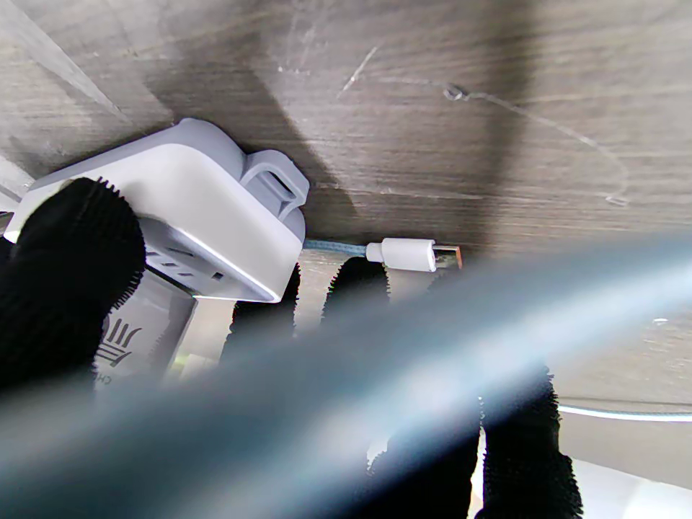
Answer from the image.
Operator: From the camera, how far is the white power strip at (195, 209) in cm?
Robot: It's roughly 9.2 centimetres from the lens.
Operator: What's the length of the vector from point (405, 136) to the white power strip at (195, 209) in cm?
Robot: Around 5.1 centimetres.
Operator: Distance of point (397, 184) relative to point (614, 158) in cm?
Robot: Around 4.1 centimetres.
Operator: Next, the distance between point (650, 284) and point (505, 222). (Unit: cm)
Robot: The distance is about 4.3 centimetres.
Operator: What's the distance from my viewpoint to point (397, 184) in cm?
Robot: Around 9.7 centimetres.
